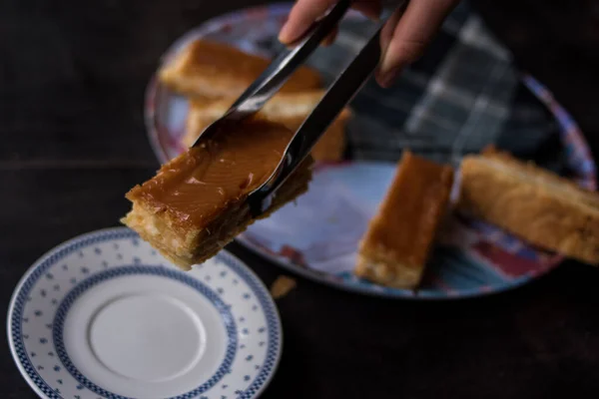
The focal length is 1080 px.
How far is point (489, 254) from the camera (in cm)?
65.1
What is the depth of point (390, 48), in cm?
55.1
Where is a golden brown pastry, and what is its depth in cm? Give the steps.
Location: (212, 191)
Edge pixels: (144, 238), (292, 133)
Span in the image = sqrt((292 - 144)**2 + (238 - 133)**2) = 181 px
Physical span ~ 8.3 cm
Distance from the camera = focal length * physical span / span in the image = 1080 * 8.3 / 181 = 49.5 cm
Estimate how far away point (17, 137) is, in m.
0.65
